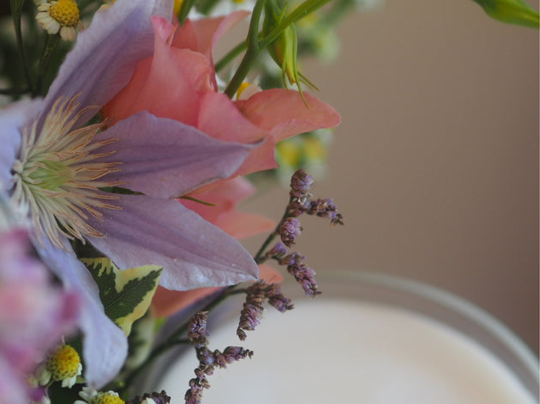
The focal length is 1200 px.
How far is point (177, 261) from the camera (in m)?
0.233
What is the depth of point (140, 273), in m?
0.233
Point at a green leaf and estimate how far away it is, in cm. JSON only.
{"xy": [124, 289], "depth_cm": 23.5}
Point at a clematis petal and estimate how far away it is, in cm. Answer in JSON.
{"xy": [173, 244], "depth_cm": 23.3}
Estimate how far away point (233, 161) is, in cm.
21.8
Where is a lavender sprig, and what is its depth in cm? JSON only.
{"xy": [294, 231], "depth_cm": 24.4}
